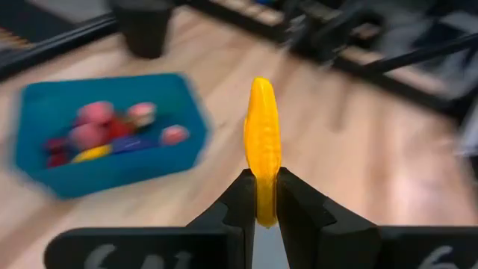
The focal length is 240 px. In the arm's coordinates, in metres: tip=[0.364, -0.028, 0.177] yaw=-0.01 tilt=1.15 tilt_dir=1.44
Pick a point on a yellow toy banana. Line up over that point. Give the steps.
Yellow toy banana: pixel (263, 146)
Spot straight below the gripper: (263, 179)
Error right in the picture ≈ -0.005 m
Error up in the picture ≈ 0.005 m
Picture right, in the arm's axes = (cos(yaw), sin(yaw)) = (cos(-0.01), sin(-0.01)) = (1.000, -0.010)
Picture up, in the arm's axes = (-sin(yaw), cos(yaw)) = (0.010, 1.000)
Move = error right * picture right + error up * picture up = -0.005 * (1.000, -0.010) + 0.005 * (0.010, 1.000) = (-0.005, 0.005) m
New position = tip + move = (0.364, -0.028) + (-0.005, 0.005) = (0.359, -0.023) m
Length of the move = sqrt((-0.005)^2 + 0.005^2) = 0.007 m
Lined up to begin with (within 0.02 m)? 0.007 < 0.02, so yes
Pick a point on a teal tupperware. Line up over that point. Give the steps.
Teal tupperware: pixel (161, 161)
Spot straight below the gripper: (263, 179)
Error right in the picture ≈ -0.067 m
Error up in the picture ≈ 0.109 m
Picture right, in the arm's axes = (cos(yaw), sin(yaw)) = (cos(-0.01), sin(-0.01)) = (1.000, -0.010)
Picture up, in the arm's axes = (-sin(yaw), cos(yaw)) = (0.010, 1.000)
Move = error right * picture right + error up * picture up = -0.067 * (1.000, -0.010) + 0.109 * (0.010, 1.000) = (-0.066, 0.110) m
New position = tip + move = (0.364, -0.028) + (-0.066, 0.110) = (0.298, 0.082) m
Length of the move = sqrt((-0.066)^2 + 0.110^2) = 0.128 m
Lined up to begin with (within 0.02 m)? 0.128 >= 0.02, so no
